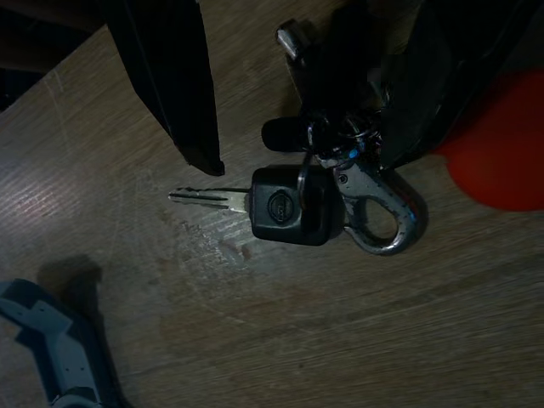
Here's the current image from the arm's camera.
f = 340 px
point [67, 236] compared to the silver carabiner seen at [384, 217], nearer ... silver carabiner seen at [384, 217]
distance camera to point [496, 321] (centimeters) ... 11.7
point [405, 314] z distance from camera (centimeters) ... 12.8
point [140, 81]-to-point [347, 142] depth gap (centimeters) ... 4.5
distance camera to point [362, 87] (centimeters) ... 12.1
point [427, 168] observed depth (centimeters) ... 11.5
